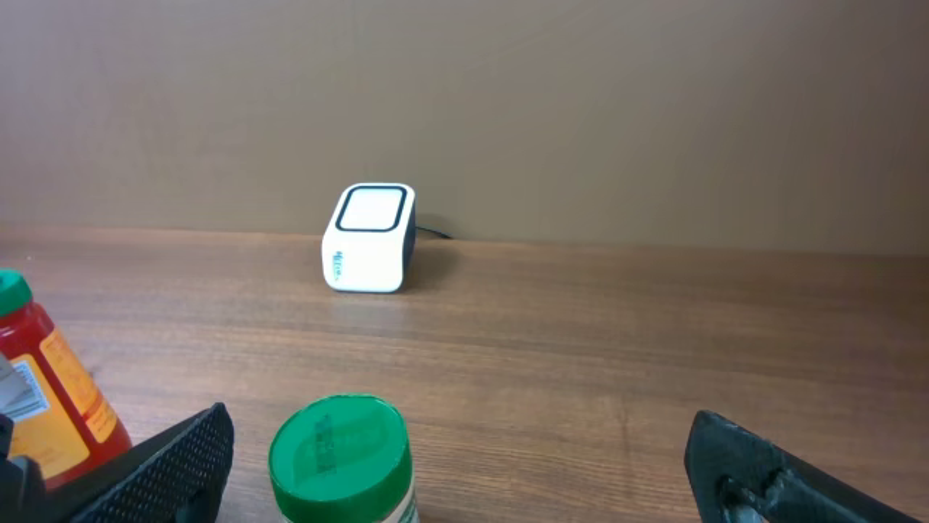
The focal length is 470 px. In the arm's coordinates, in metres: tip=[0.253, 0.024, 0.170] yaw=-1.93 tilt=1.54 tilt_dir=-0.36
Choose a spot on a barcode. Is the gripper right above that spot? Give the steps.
Barcode: pixel (31, 404)
Going straight down, the gripper lands: below the image
Gap right in the image ≈ -0.220 m
Gap up in the image ≈ 0.111 m
Image right, in the arm's axes = (cos(yaw), sin(yaw)) = (cos(-1.93), sin(-1.93)) = (-0.352, -0.936)
Image up, in the arm's axes = (-sin(yaw), cos(yaw)) = (0.936, -0.352)
Move = gap right × image right + gap up × image up = -0.220 × (-0.352, -0.936) + 0.111 × (0.936, -0.352) = (0.181, 0.167) m
New position = tip + move = (0.253, 0.024) + (0.181, 0.167) = (0.434, 0.191) m
Distance to move = √(0.181² + 0.167²) = 0.246 m
Lined up (within 0.02 m)? 0.246 ≥ 0.02, so no
